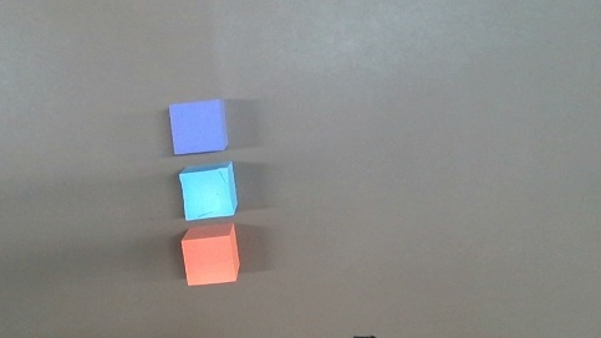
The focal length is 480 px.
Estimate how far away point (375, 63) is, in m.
0.604
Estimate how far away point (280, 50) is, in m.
0.609
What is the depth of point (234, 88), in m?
0.622
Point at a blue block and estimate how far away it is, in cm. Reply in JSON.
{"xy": [208, 184], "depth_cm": 58.3}
